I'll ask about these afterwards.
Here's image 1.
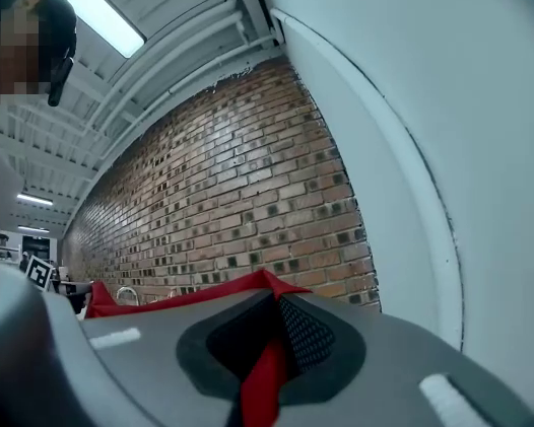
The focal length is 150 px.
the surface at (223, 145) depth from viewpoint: 81.9 centimetres
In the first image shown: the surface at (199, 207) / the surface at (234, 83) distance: 93.4 centimetres
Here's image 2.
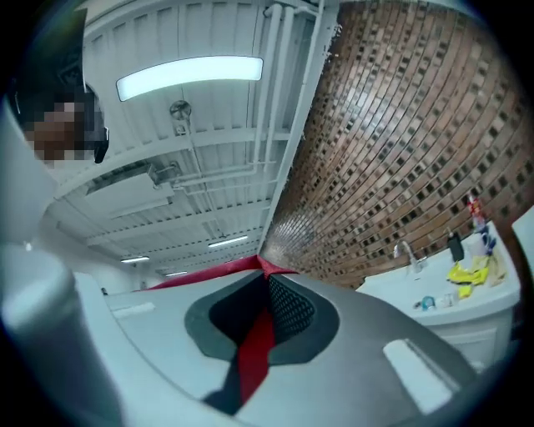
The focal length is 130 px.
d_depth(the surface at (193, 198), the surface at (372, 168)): 153.0 centimetres
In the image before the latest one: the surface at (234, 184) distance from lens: 74.6 centimetres
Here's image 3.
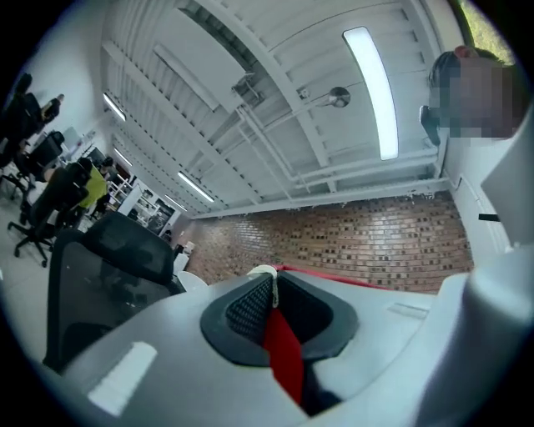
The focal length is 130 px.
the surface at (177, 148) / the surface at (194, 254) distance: 300.1 centimetres
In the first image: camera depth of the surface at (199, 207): 79.4 centimetres
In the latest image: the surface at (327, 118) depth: 122.1 centimetres
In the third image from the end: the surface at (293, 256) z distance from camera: 59.5 centimetres
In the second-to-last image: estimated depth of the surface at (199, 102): 105.7 centimetres
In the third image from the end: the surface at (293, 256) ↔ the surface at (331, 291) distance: 20.3 centimetres
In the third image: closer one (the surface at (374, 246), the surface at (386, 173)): The surface at (374, 246)
